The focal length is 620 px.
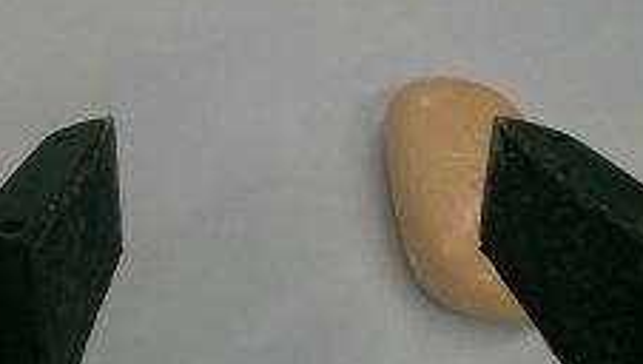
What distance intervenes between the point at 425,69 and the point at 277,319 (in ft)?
0.432

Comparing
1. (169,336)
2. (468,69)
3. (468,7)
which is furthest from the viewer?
(468,7)

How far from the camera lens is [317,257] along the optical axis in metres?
0.210

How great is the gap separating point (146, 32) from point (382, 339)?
0.493 ft

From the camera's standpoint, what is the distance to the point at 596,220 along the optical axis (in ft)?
0.263

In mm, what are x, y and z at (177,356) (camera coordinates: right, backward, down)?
(-42, -181, 51)

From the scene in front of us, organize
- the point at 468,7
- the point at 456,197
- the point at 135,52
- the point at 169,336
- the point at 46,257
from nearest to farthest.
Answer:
the point at 46,257
the point at 169,336
the point at 456,197
the point at 135,52
the point at 468,7

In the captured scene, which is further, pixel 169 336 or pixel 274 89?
pixel 274 89

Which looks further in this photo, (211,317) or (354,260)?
(354,260)

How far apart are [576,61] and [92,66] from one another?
0.215m

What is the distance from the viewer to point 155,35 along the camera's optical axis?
24.7 centimetres

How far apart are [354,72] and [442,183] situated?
0.239 feet

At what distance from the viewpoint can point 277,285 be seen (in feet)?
0.659

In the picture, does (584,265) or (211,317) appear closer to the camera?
(584,265)

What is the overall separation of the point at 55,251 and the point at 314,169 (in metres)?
0.161

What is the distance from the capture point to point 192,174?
21.5cm

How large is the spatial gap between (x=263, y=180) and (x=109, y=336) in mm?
75

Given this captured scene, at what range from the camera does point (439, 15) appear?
0.958 feet

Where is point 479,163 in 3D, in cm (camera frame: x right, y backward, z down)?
(5.2, -21.6, -0.7)

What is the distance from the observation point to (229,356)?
0.185 meters

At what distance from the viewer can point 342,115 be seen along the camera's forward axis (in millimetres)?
246

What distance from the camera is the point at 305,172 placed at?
22.7 cm

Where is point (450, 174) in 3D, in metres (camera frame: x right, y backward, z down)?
(0.042, -0.212, -0.003)
